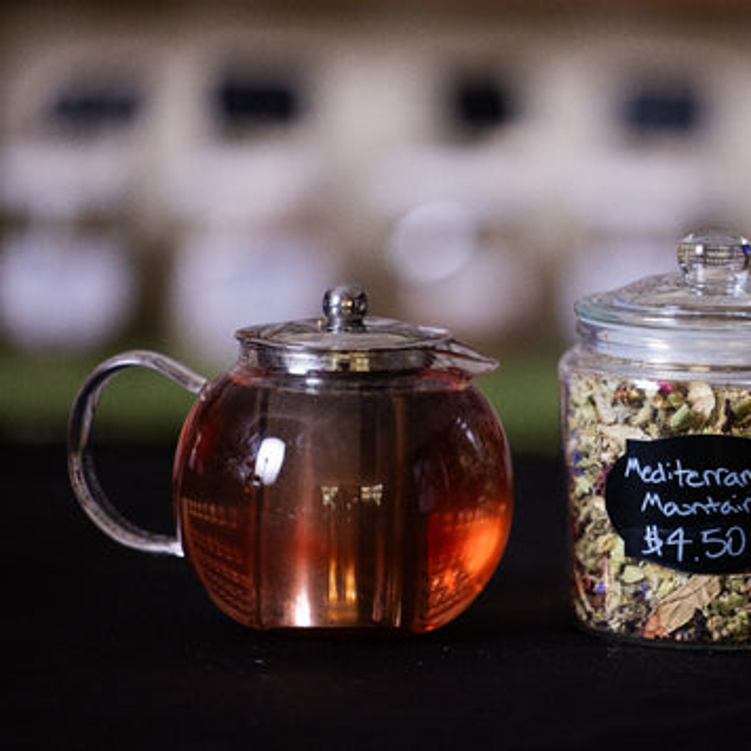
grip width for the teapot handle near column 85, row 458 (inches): 2.1
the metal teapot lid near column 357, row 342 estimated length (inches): 3.8
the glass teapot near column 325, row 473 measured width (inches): 6.3
